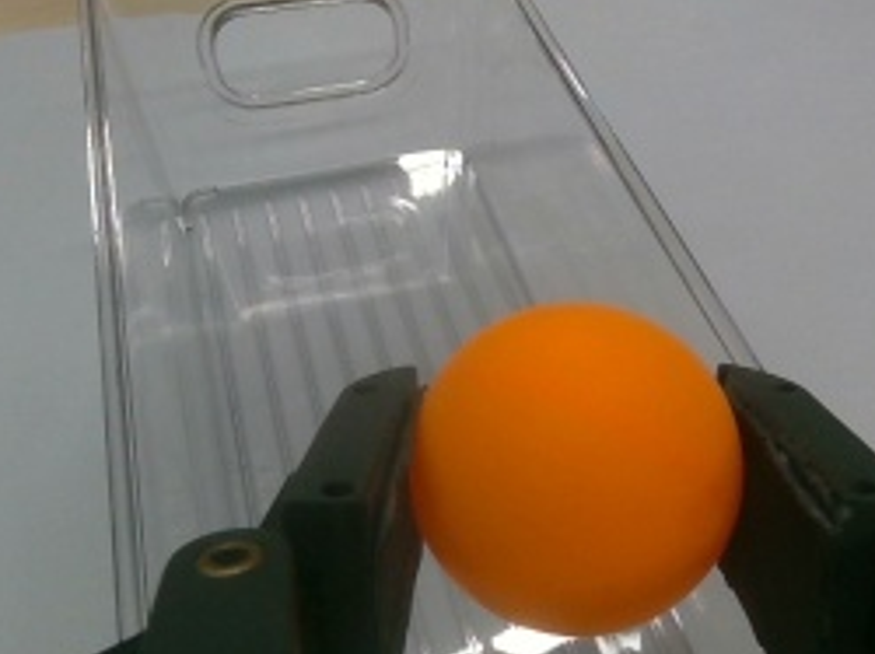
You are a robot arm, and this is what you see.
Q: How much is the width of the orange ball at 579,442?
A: approximately 3.4 cm
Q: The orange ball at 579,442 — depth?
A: approximately 7.2 cm
